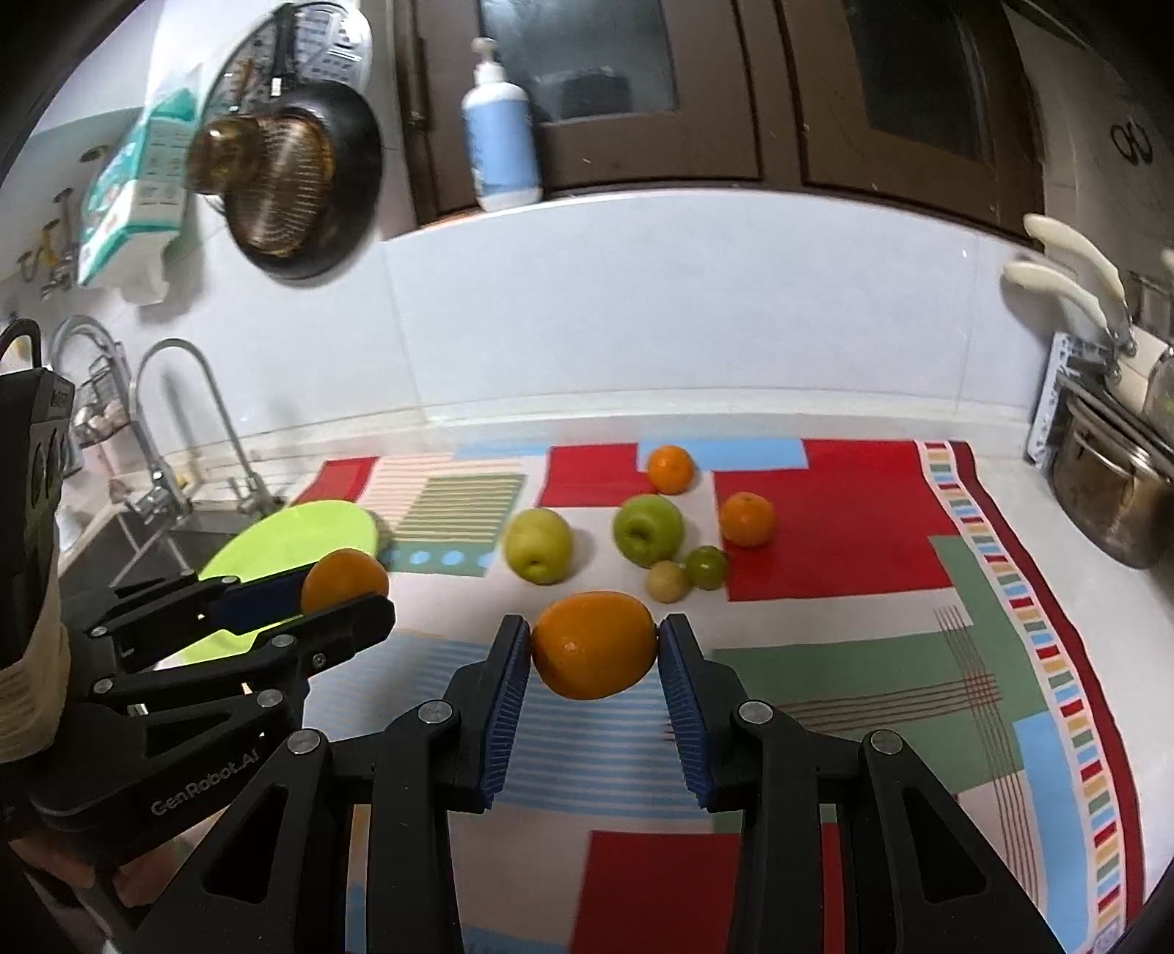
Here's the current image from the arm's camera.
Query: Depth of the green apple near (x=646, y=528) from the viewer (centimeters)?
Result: About 29.0 cm
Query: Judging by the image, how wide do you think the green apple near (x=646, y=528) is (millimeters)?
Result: About 46 mm
